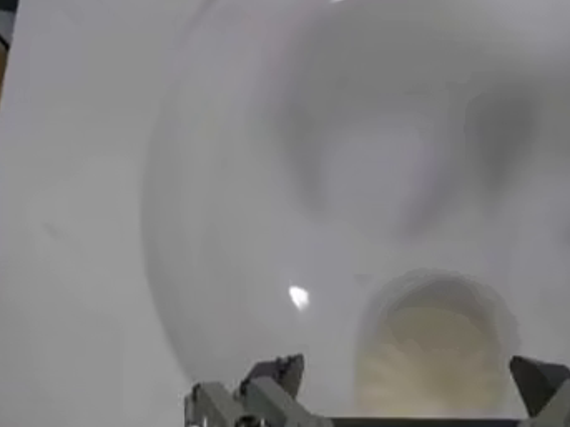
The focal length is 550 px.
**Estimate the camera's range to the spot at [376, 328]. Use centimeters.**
The spot at [376, 328] sits about 30.1 cm away.

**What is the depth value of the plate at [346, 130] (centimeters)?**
Depth: 29.9 cm.

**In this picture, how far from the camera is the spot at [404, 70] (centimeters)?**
The depth is 29.0 cm.

